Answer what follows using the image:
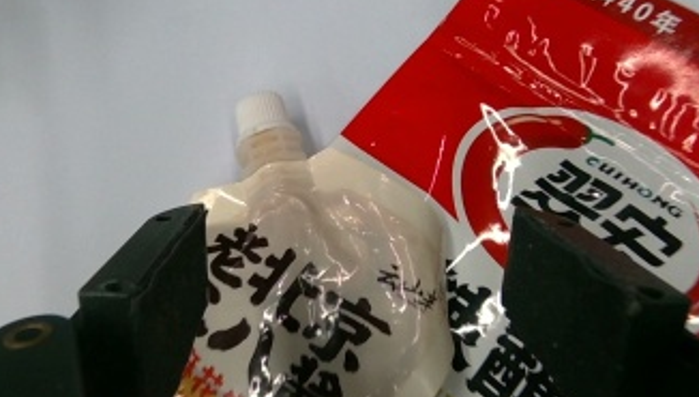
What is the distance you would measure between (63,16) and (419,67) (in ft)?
0.484

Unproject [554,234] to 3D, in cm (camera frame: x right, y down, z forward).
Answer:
(3.7, 0.7, 8.8)

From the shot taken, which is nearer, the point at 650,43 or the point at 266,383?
the point at 266,383

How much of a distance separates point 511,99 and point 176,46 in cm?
12.6

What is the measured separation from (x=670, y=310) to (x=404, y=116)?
106mm

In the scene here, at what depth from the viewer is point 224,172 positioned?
0.163 metres

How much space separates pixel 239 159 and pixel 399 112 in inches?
2.27

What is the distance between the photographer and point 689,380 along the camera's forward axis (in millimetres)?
67

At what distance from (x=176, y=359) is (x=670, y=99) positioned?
0.166 meters

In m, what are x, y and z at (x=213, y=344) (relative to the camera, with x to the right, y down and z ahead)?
(-0.036, 0.039, 0.120)

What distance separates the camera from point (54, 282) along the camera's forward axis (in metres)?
0.155

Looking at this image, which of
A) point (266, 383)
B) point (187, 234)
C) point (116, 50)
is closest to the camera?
point (187, 234)

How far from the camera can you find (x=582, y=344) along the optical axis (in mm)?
79

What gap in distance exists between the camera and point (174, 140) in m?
0.167

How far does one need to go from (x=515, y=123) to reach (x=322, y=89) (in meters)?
0.067

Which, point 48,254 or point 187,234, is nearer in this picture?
point 187,234

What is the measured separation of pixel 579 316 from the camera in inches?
3.13

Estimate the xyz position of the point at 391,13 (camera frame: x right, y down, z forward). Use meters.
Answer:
(0.015, -0.069, 0.177)

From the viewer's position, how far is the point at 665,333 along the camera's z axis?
0.069 m

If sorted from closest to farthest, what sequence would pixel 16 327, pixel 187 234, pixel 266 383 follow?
pixel 16 327 < pixel 187 234 < pixel 266 383

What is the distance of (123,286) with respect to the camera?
6.4cm

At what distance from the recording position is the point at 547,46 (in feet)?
0.544

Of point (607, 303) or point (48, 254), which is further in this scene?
point (48, 254)
